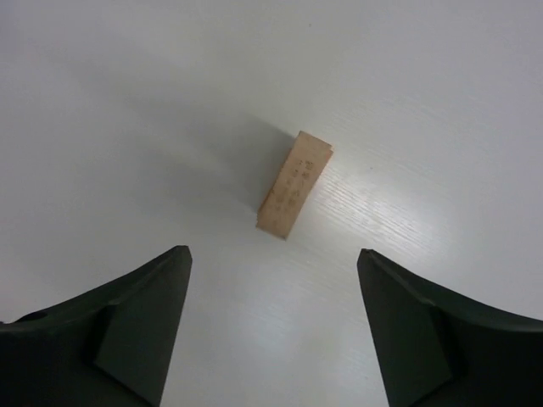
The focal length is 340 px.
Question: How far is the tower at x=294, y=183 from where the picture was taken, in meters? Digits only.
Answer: 0.269

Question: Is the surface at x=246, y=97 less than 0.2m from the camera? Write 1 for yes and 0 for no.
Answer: 0

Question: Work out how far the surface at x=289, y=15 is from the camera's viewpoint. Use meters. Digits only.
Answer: 0.321

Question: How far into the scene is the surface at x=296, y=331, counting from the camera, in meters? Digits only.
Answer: 0.357

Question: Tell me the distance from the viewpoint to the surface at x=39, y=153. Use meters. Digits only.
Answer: 0.337

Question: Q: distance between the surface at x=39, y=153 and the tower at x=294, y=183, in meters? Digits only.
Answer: 0.268

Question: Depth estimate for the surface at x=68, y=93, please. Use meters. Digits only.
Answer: 0.330

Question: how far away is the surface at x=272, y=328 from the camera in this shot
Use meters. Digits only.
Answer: 0.356

